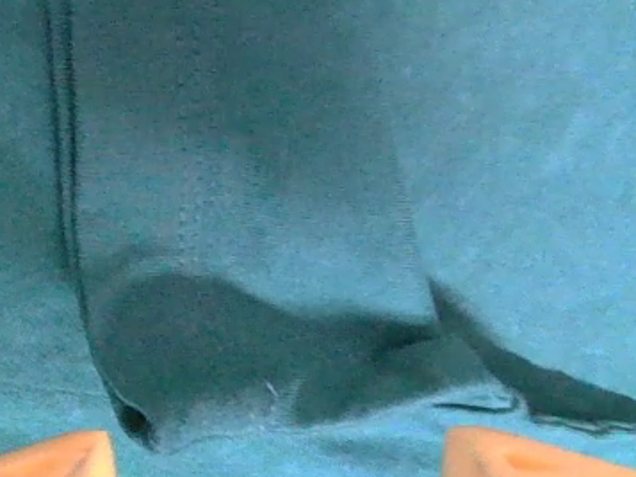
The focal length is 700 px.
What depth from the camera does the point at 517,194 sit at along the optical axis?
0.540 feet

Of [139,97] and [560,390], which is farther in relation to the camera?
[560,390]

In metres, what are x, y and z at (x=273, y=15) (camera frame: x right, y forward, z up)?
(-0.008, 0.120, 0.039)

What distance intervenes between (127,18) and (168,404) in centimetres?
6.9

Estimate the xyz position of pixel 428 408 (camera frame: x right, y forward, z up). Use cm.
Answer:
(2.4, 15.8, -3.8)

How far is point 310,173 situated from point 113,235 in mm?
40

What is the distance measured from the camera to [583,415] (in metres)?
0.202

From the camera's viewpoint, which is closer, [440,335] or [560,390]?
[440,335]

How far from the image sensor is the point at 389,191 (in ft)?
0.485

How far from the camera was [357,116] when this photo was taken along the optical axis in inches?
5.38

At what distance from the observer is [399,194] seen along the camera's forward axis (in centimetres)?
14.9

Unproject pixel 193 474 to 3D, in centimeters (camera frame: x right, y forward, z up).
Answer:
(-2.7, 15.1, -5.1)

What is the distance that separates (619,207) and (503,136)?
0.045 m

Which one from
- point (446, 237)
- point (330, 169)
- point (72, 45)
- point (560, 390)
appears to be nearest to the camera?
point (72, 45)

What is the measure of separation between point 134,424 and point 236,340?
0.025m

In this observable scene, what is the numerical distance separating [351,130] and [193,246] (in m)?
0.038

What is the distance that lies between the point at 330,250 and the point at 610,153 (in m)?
0.077

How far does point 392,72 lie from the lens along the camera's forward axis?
13.9 centimetres

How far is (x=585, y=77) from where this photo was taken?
0.161 metres

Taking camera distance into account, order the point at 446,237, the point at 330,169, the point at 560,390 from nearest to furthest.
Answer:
the point at 330,169, the point at 446,237, the point at 560,390

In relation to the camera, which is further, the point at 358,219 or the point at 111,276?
the point at 358,219

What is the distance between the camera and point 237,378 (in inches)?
5.38

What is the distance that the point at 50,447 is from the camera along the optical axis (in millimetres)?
83
